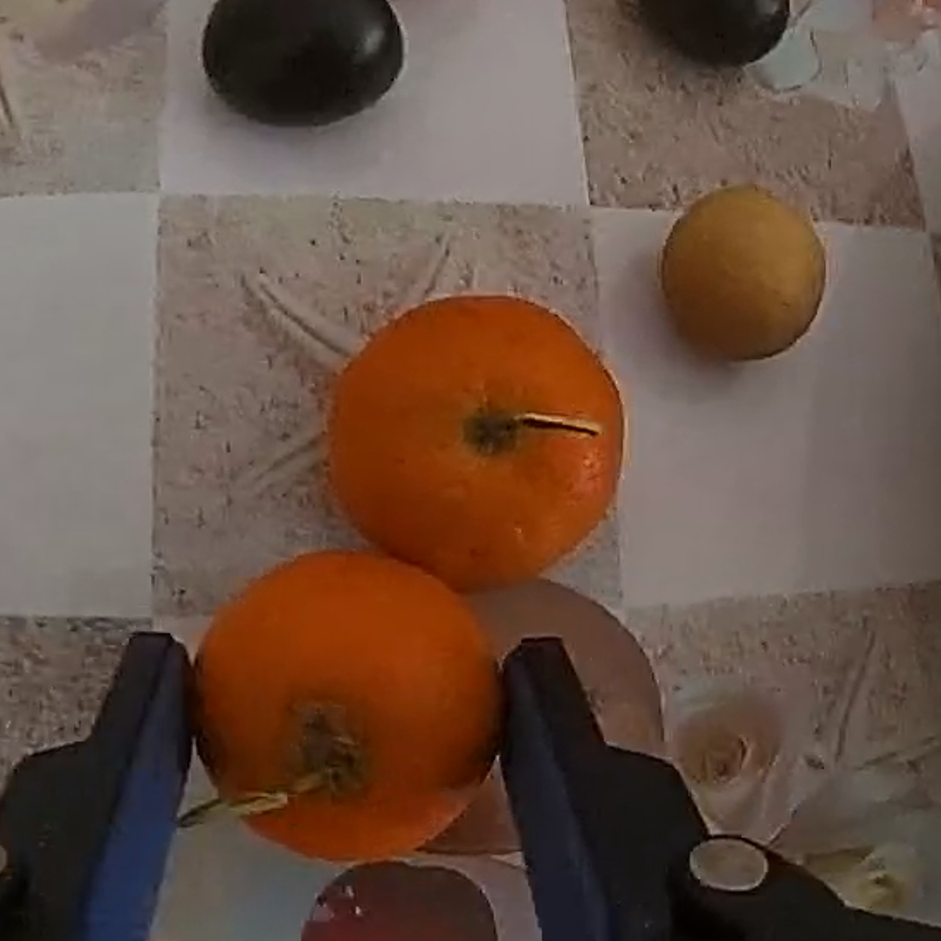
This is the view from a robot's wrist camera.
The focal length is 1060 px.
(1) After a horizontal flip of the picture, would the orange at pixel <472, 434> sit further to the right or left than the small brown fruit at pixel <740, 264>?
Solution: right
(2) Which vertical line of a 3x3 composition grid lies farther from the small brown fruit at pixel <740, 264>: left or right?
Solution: left
